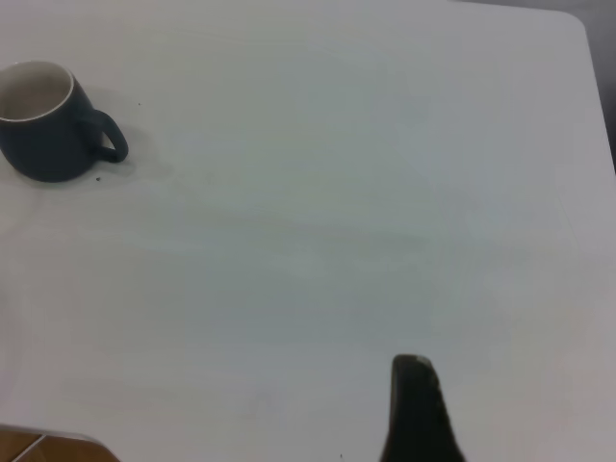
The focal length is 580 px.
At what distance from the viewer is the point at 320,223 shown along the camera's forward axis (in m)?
0.536

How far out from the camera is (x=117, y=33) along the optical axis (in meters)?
0.662

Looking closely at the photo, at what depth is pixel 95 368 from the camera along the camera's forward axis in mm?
467

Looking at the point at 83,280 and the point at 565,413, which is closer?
the point at 565,413

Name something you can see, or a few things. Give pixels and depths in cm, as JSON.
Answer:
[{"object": "grey cup", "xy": [43, 134], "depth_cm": 50.6}]

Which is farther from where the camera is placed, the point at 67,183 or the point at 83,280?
the point at 67,183

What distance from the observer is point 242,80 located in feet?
2.057

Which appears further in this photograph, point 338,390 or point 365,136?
point 365,136

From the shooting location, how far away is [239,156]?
1.888 ft

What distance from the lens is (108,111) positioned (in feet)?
1.980

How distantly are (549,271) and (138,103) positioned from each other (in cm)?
43.0

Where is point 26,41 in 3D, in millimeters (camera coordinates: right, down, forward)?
(-305, -215, 653)

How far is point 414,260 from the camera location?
1.697 feet

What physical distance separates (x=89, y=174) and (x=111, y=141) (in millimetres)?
38

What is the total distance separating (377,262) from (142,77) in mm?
324

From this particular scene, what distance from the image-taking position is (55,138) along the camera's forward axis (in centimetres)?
51.4

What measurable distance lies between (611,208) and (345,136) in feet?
0.846

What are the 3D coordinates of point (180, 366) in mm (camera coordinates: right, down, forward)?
(-97, 104, 467)
